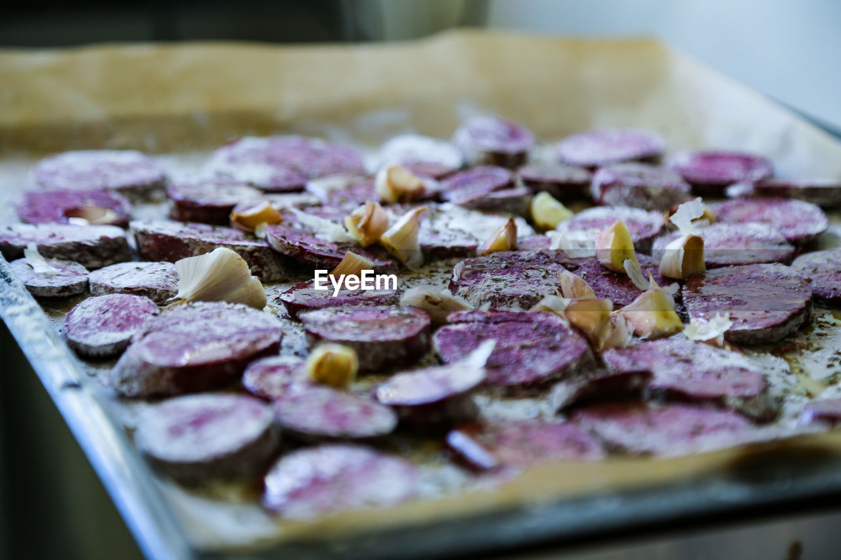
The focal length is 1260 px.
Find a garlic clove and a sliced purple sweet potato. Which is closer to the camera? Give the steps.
Garlic clove: pixel (219, 279), depth ≈ 45.5 cm
Sliced purple sweet potato: pixel (662, 427), depth ≈ 37.6 cm
Depths: 37.6 < 45.5
Closer to the camera: sliced purple sweet potato
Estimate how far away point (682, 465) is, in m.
0.339
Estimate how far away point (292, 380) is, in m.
0.394
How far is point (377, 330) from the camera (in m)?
0.423
